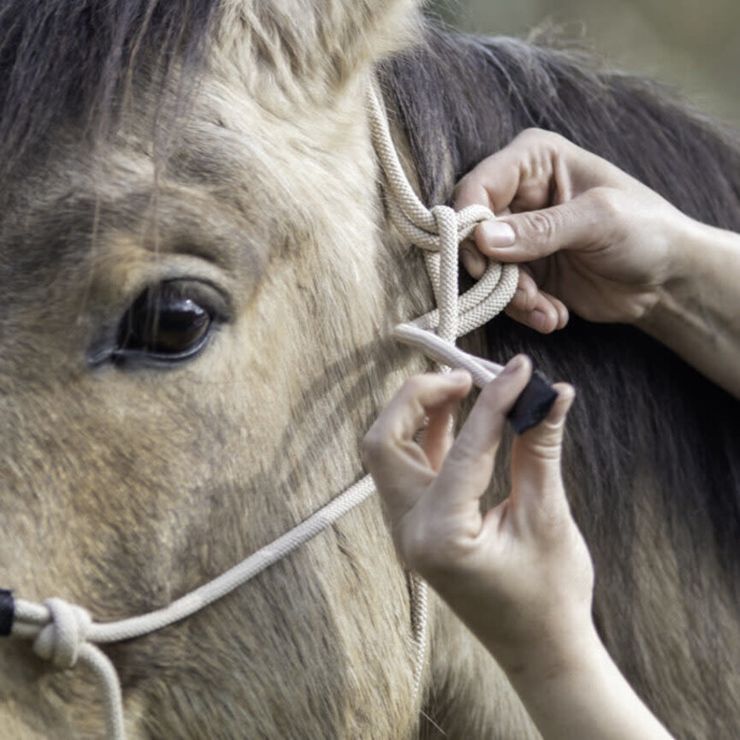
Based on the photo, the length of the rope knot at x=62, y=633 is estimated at 1.1 inches.
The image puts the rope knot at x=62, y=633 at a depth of 26.9 inches.
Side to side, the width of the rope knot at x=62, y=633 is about 0.8 inches.
